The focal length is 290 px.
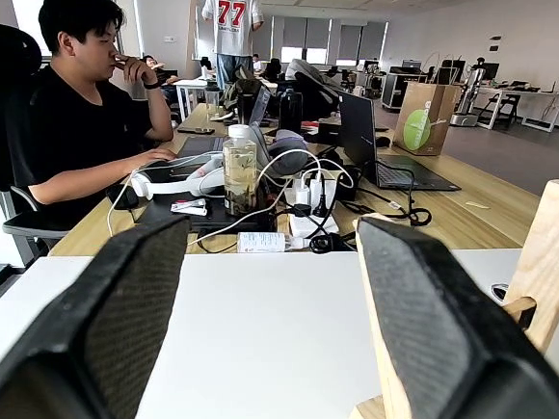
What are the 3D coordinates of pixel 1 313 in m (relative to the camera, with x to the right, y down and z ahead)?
(-0.368, 0.138, 0.375)

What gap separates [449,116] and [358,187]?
663mm

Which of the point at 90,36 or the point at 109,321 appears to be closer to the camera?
the point at 109,321

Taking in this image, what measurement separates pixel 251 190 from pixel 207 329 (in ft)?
0.98

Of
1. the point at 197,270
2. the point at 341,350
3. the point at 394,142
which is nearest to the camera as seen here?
the point at 341,350

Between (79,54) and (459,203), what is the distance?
1169 mm

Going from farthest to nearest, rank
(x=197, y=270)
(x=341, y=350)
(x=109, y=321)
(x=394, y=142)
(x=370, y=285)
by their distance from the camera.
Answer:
1. (x=394, y=142)
2. (x=197, y=270)
3. (x=341, y=350)
4. (x=370, y=285)
5. (x=109, y=321)

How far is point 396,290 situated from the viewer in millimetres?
72

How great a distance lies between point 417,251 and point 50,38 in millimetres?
1143

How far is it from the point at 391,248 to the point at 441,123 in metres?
1.33

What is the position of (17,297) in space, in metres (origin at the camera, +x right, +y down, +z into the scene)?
(-0.367, 0.124, 0.400)

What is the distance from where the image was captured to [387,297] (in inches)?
3.06

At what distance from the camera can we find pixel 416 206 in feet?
2.50

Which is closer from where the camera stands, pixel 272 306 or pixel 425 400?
pixel 425 400

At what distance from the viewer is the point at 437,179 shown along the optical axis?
0.95 metres

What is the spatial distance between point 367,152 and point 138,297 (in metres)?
0.88

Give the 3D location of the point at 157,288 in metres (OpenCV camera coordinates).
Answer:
(-0.031, 0.020, 0.074)

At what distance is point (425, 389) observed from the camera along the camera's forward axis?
0.06m

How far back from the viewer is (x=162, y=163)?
74.4cm

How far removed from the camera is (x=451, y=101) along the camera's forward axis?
117.1 centimetres

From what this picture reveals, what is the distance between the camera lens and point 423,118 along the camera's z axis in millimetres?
1207

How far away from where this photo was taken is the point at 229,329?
37.3cm

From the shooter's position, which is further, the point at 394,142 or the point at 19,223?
the point at 394,142
